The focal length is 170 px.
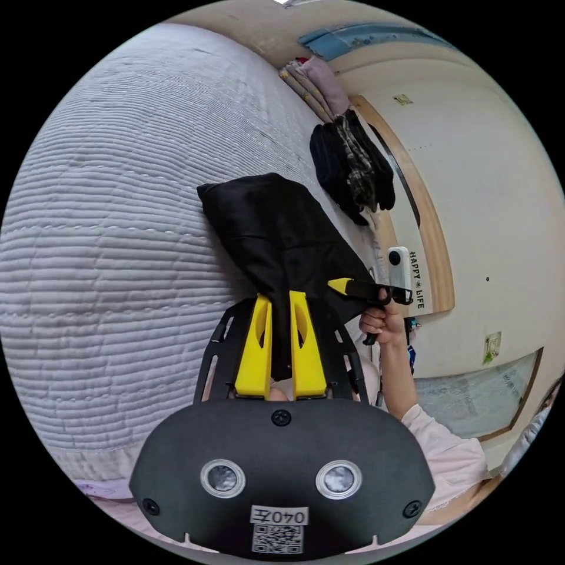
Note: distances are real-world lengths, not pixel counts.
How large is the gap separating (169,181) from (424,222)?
4.681 ft

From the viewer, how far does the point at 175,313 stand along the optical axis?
141 mm

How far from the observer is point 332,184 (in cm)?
56.4

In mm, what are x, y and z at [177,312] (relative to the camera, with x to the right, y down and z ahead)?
(-108, 25, 143)

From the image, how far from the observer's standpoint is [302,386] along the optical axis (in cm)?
6.2

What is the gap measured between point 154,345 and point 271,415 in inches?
5.47

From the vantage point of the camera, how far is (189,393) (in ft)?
0.447

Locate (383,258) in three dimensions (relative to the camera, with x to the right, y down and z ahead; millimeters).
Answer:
(705, -210, 1067)

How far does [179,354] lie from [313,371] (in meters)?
0.140

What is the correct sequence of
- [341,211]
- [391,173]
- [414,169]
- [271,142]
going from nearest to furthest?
1. [271,142]
2. [391,173]
3. [341,211]
4. [414,169]

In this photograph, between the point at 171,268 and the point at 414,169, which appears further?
the point at 414,169

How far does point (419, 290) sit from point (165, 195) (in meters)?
1.370

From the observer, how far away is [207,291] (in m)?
0.173

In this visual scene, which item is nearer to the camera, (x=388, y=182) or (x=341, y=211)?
(x=388, y=182)

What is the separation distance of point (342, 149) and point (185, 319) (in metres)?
0.787

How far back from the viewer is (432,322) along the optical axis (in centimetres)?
94.1

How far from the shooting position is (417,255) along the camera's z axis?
95.2 centimetres

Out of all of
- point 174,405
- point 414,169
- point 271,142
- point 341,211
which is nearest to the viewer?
point 174,405

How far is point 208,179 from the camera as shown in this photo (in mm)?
191

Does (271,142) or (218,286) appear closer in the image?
(218,286)

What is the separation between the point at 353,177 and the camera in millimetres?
543

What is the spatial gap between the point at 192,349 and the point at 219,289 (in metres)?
0.074

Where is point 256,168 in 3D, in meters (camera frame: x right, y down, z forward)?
(-0.060, -0.241, 0.282)
